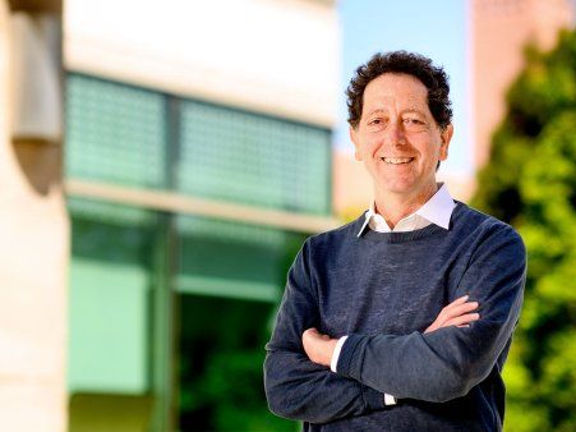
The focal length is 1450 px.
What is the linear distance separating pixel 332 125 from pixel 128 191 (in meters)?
2.50

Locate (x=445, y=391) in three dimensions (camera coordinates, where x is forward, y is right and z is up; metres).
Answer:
(2.69, 0.29, -0.33)

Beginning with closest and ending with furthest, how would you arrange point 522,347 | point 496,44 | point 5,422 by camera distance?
point 5,422 → point 522,347 → point 496,44

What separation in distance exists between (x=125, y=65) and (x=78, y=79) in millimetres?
491

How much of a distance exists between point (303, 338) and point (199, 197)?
8.69 m

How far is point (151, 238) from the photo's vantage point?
11.3m

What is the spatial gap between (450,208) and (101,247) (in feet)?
27.0

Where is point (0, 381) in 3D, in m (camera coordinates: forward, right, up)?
(8.09, -1.59, -0.92)

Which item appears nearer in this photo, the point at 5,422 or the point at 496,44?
the point at 5,422

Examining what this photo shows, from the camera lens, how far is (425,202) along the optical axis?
2873 millimetres

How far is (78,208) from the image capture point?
422 inches

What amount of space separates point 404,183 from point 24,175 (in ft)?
19.3

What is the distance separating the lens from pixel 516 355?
69.8ft

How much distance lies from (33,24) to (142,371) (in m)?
3.52

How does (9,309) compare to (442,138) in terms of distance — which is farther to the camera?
(9,309)

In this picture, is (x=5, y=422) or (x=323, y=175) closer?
(x=5, y=422)

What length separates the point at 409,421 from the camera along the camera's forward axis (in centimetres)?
276

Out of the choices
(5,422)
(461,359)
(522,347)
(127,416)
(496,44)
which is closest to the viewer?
(461,359)

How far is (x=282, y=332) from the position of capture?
122 inches

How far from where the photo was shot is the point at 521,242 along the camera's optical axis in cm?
287

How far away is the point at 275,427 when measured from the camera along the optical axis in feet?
39.3

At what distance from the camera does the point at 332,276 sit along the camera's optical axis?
2958mm

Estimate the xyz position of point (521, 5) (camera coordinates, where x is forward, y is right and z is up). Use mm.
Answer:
(48456, 7822, 7033)
